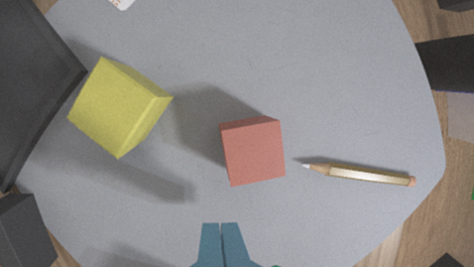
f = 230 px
The fingertips would draw level with the tray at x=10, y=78 after a forward move of 0.026 meters.
The fingertips would draw level with the pencil after a forward move of 0.015 meters.
The fingertips would draw level with the point at x=147, y=138 after a forward move of 0.026 meters.
